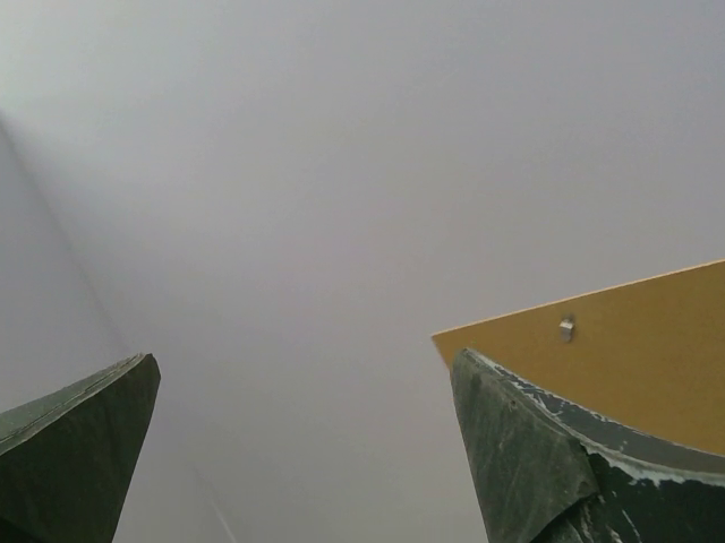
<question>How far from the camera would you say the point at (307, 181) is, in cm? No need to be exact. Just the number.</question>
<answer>65</answer>
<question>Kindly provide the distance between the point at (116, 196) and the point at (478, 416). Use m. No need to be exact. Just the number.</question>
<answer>0.66</answer>
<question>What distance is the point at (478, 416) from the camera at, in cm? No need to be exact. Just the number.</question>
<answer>12</answer>
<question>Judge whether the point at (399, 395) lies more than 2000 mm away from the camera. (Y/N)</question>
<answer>N.</answer>
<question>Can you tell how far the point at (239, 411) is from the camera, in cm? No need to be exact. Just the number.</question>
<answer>73</answer>
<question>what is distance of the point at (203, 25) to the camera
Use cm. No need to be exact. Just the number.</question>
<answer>60</answer>
